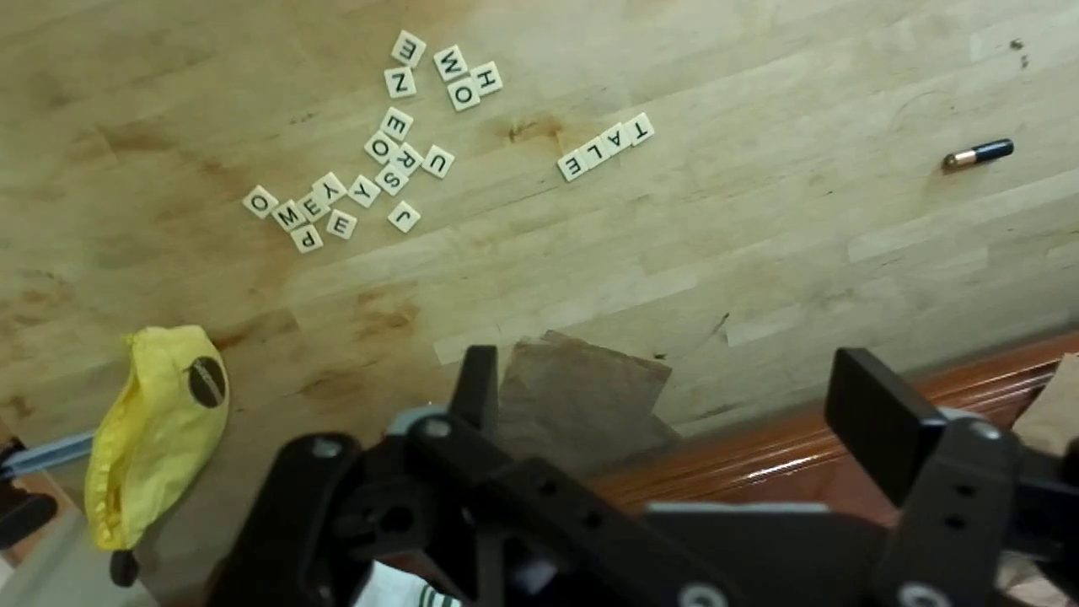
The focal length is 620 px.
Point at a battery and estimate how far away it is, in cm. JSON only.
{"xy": [978, 155], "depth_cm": 49.8}
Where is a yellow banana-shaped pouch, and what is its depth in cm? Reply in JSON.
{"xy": [159, 429], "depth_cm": 47.6}
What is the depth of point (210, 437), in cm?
51.8
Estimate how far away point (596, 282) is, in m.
0.522
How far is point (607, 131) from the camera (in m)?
0.465
